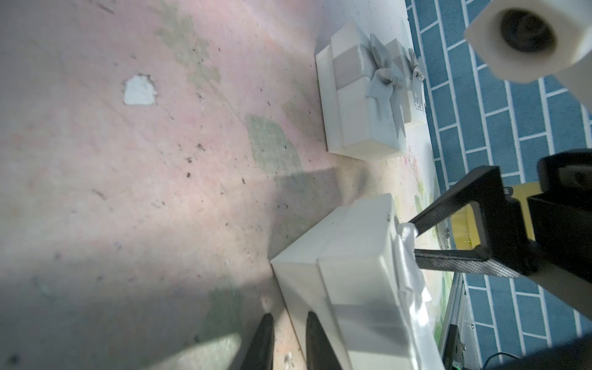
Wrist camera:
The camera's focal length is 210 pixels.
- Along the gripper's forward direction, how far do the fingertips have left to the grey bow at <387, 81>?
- 9.9 centimeters
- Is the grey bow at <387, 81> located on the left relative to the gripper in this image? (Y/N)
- N
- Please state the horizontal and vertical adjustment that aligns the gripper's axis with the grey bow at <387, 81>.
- right by 6.7 centimeters / up by 9.1 centimeters
